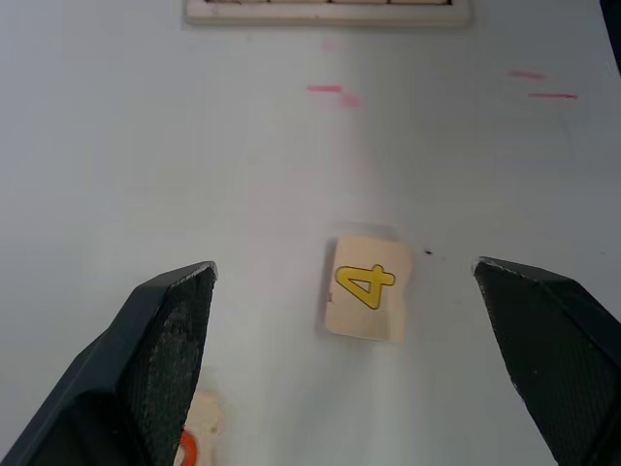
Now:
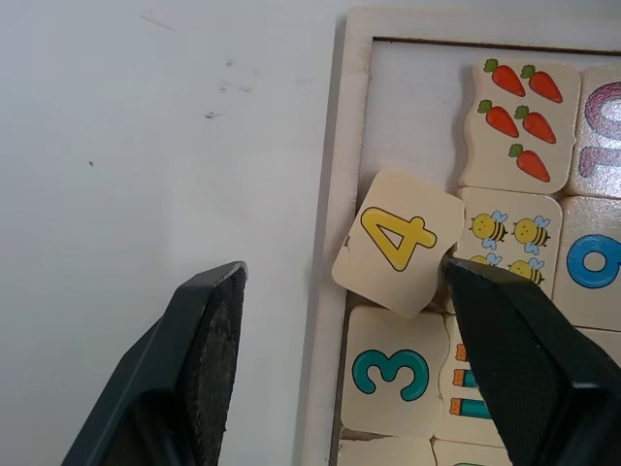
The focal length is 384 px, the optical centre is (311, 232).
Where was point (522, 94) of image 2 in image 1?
out of view
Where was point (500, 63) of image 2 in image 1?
out of view
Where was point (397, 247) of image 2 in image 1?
moved
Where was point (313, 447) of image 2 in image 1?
out of view
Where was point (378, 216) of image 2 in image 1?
moved
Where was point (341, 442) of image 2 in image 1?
out of view
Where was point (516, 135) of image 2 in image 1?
out of view
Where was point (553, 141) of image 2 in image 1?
out of view
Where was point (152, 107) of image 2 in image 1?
out of view
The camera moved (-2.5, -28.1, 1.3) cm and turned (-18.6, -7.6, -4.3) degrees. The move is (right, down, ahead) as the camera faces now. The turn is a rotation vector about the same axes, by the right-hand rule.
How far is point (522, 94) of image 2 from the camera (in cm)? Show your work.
Match in image 1: out of view, so can't triangulate
Depth by eye ≈ 10.4 cm
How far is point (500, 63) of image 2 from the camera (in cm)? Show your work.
Match in image 1: out of view, so can't triangulate
Depth by eye ≈ 10.5 cm
